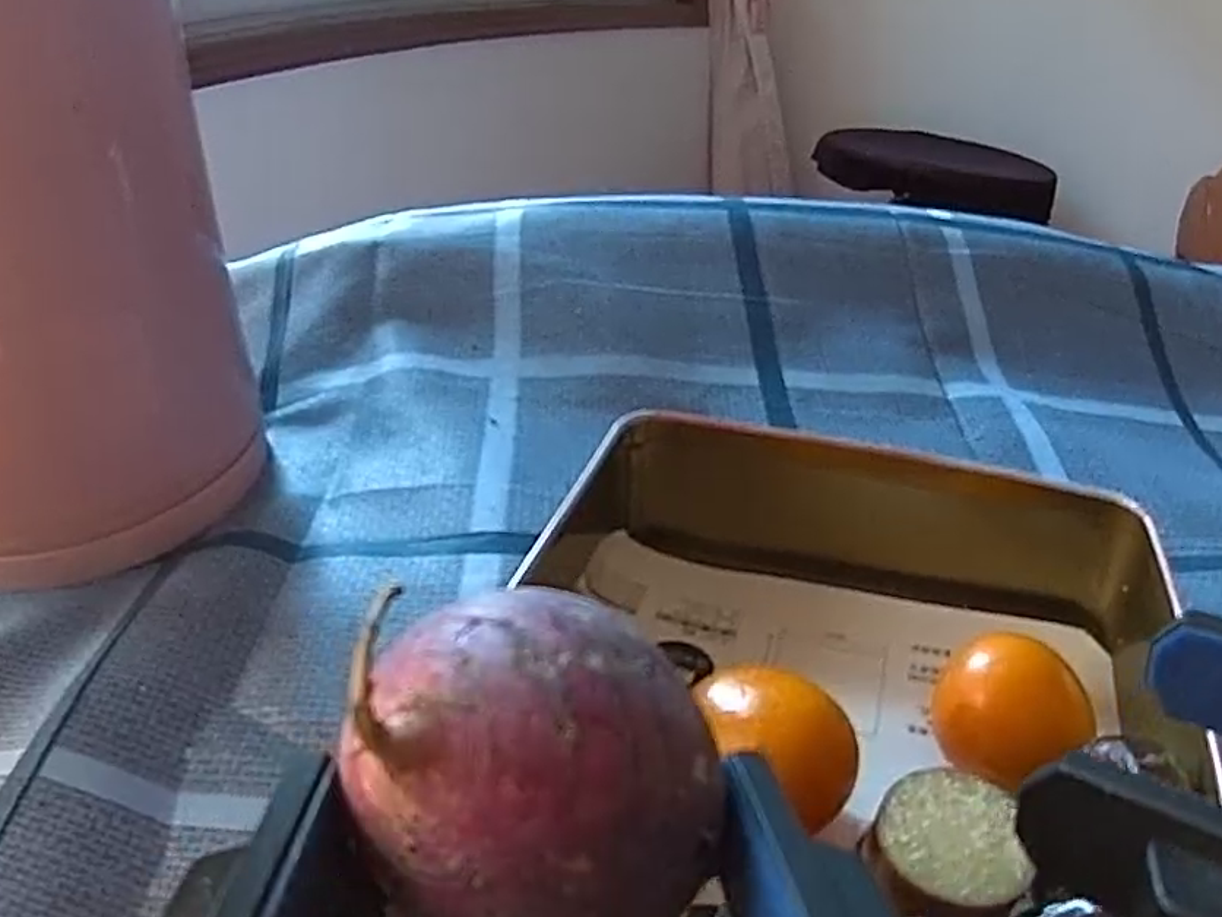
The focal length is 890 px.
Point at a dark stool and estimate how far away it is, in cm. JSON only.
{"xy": [921, 168], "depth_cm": 172.9}
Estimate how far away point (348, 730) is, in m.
0.10
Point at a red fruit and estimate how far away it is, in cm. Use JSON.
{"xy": [532, 775], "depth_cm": 9.3}
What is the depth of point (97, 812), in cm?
18.1
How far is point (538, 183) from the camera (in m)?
1.68
